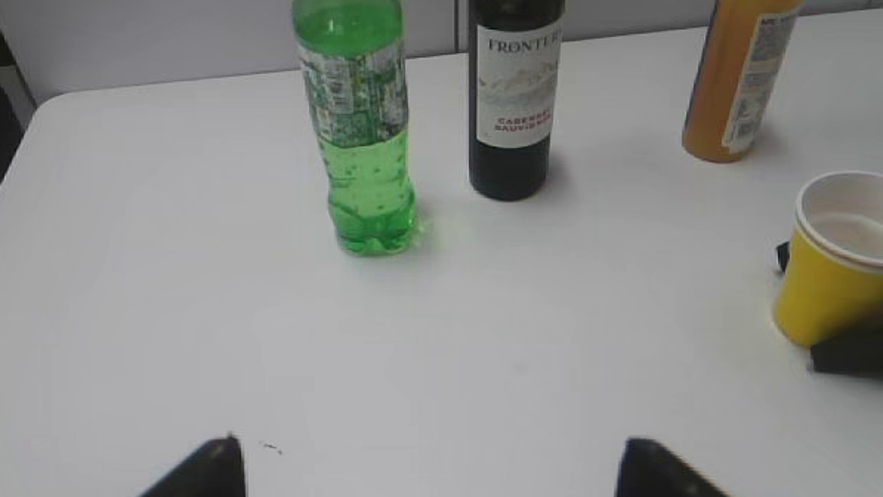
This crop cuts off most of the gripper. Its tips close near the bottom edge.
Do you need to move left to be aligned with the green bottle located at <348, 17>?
yep
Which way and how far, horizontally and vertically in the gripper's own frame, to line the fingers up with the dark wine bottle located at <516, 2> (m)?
0.055m to the right, 0.086m up
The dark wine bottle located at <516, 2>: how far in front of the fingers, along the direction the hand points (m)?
0.357m
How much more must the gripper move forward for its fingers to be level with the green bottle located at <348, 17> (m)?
0.311m
